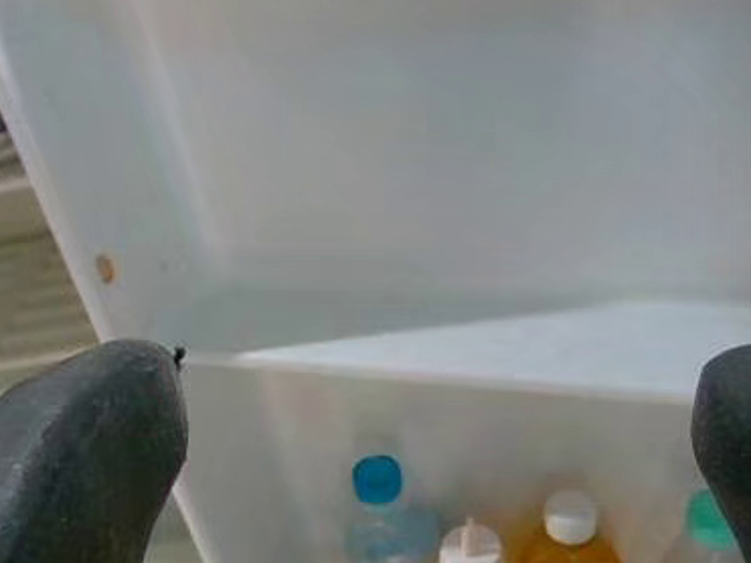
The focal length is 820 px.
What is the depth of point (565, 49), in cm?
35.3
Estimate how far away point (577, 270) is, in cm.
41.4
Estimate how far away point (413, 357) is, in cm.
41.2
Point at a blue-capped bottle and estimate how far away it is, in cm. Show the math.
Position in the image: (391, 531)
Edge pixels: (347, 543), (436, 545)
Size in the image = √((436 − 347)² + (545 − 543)²) = 89 px
Actual size ≈ 6.1 cm
Distance = focal length × actual size / size in the image = 820 × 6.1 / 89 = 56.2 cm
